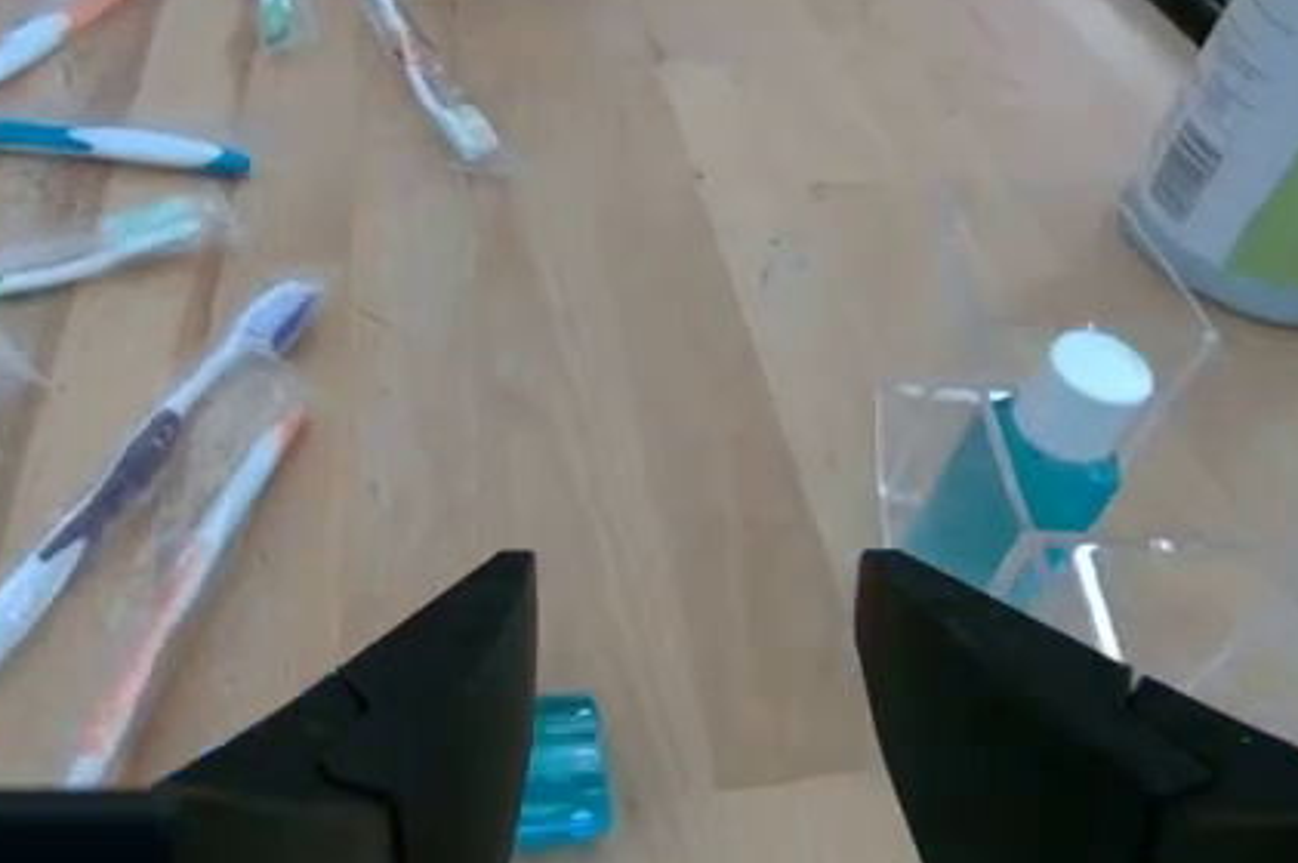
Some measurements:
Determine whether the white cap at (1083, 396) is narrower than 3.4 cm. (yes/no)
Yes.
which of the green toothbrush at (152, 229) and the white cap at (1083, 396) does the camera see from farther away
green toothbrush
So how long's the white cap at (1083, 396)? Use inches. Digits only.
1.2
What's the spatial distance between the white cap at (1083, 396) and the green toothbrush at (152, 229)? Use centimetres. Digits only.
30.5
